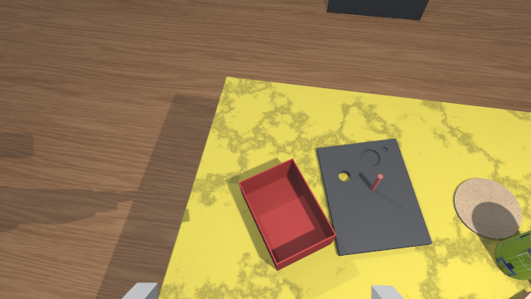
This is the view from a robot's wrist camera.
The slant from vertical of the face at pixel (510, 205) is 90 deg.
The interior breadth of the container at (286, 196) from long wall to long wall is 8.3 cm.
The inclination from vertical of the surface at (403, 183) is 90 deg.
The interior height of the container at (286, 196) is 5.2 cm.
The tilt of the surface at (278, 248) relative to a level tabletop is 0 deg.
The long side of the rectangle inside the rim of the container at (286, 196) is 12.0 cm.
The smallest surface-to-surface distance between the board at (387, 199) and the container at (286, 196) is 0.7 cm.
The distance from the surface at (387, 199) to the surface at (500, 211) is 16.3 cm.
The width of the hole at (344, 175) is 1.9 cm.
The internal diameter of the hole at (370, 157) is 3.1 cm.
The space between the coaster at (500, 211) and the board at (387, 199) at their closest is 5.3 cm.
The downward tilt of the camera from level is 62 deg.
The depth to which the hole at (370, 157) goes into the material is 0.5 cm.
